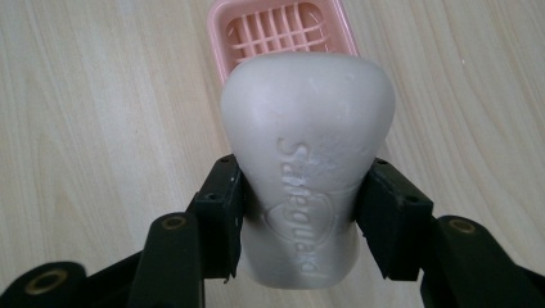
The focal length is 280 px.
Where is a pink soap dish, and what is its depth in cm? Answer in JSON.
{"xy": [283, 30], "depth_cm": 17.9}
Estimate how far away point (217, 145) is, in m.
0.19
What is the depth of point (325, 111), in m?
0.07
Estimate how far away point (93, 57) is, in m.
0.20
